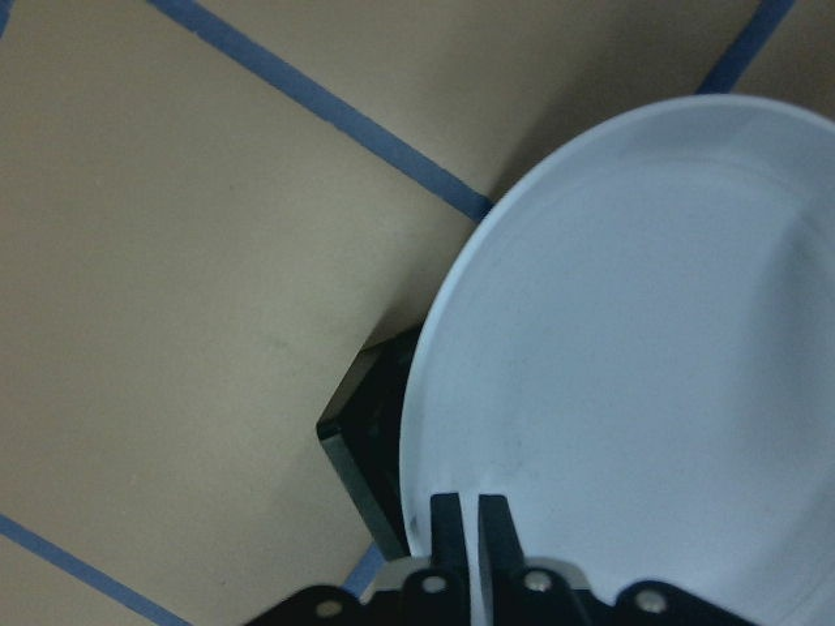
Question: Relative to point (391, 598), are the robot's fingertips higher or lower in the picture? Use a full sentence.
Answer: The robot's fingertips are higher in the picture.

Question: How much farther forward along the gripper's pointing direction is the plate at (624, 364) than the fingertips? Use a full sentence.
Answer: The plate lies ahead of the gripper tips, along the gripper axis, by 3.8 centimetres.

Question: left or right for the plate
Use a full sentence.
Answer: Relative to my fingers, the plate is on my right.

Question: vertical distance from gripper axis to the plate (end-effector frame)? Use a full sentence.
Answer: Relative to where the jaws point in the wrist view, the plate is 3.8 centimetres up.

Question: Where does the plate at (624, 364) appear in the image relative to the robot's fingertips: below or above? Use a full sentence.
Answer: In the image, the plate at (624, 364) is above the robot's fingertips.

